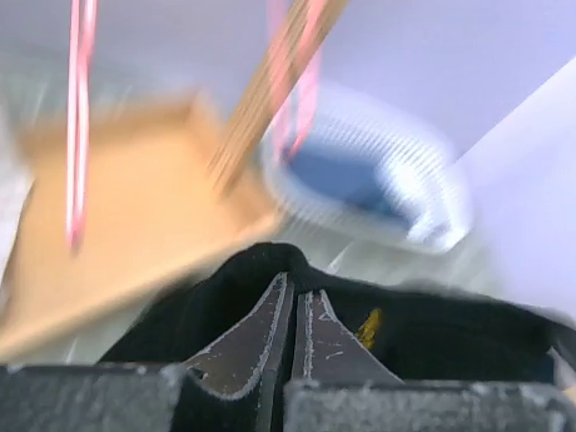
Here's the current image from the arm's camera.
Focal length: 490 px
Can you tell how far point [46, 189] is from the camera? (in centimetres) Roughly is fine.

About 60 cm

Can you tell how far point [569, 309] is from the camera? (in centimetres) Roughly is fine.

About 80 cm

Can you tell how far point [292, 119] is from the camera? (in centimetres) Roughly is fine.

About 81 cm

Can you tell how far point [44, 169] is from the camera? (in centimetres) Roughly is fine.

About 61 cm

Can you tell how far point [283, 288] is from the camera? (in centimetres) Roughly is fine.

About 13 cm

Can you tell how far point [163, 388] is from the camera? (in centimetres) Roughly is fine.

About 3 cm

